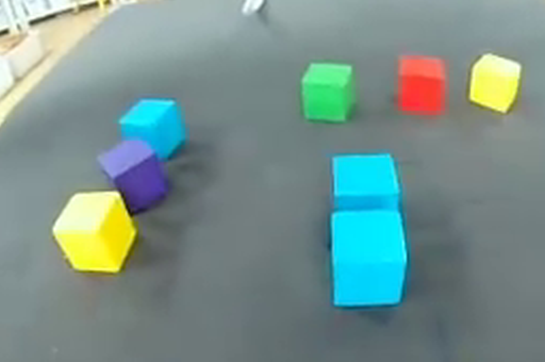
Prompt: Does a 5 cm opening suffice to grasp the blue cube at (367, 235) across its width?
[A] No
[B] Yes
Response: B

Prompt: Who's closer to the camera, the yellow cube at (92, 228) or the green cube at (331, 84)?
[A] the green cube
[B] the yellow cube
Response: B

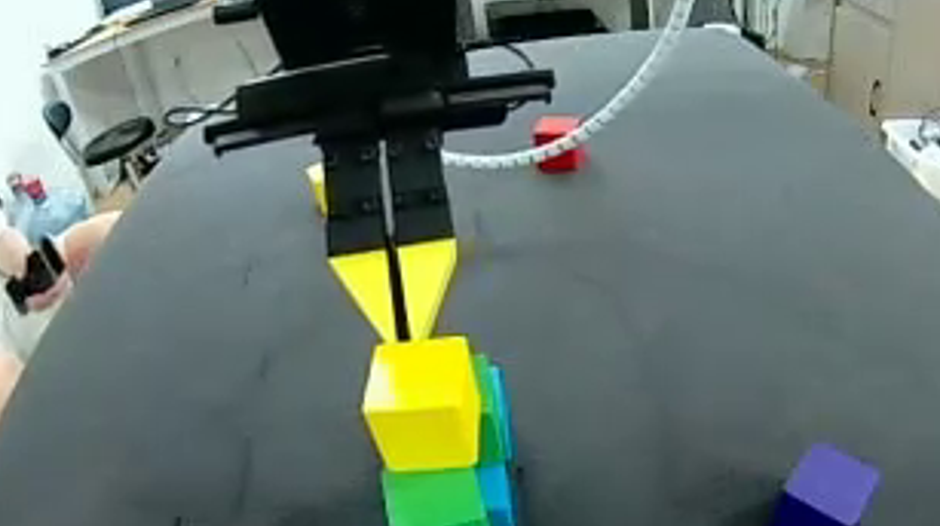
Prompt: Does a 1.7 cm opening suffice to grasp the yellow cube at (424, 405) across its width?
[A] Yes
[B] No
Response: B

